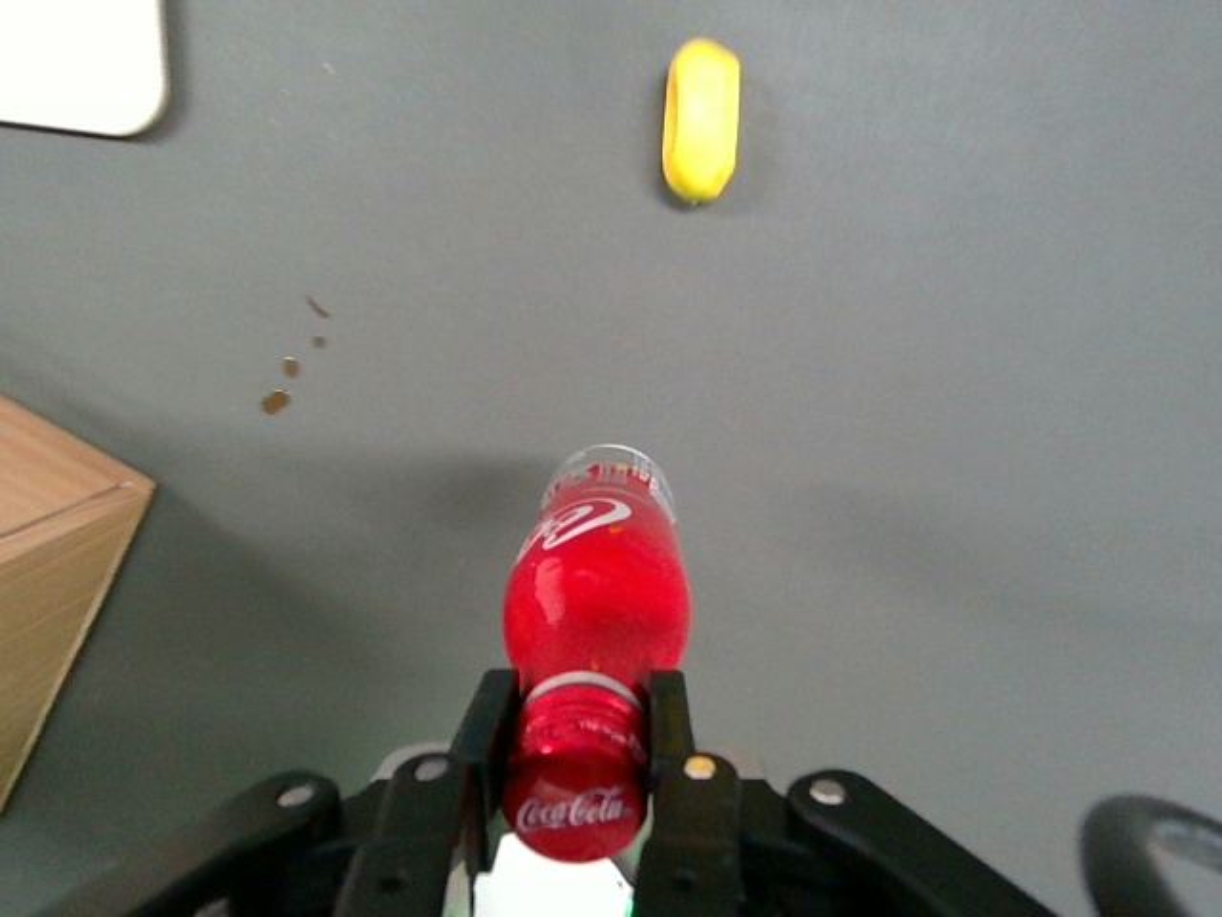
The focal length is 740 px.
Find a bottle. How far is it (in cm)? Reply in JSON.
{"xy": [596, 593], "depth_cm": 17.3}
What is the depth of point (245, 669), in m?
0.56
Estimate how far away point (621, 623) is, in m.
0.17
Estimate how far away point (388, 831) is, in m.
0.09
